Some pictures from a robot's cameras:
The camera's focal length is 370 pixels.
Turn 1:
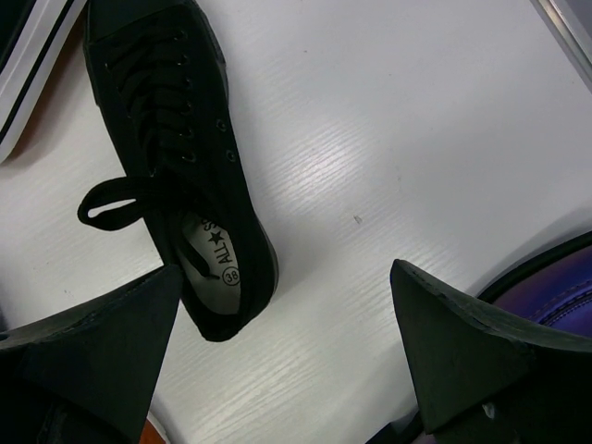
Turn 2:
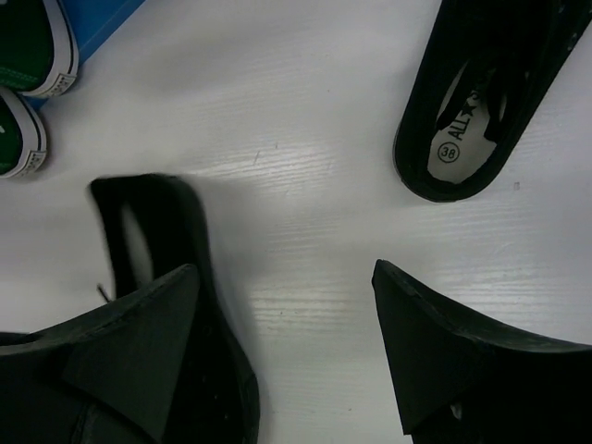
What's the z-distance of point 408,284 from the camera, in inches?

4.5 inches

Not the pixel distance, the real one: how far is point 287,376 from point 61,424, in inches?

9.5 inches

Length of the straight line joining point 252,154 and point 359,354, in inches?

6.8 inches

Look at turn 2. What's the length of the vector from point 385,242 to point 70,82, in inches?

11.1 inches

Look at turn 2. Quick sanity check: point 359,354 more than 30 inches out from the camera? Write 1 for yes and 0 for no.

0

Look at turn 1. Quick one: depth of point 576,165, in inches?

10.4 inches

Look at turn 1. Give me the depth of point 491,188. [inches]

10.4 inches

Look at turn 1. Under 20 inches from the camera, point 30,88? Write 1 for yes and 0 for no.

1

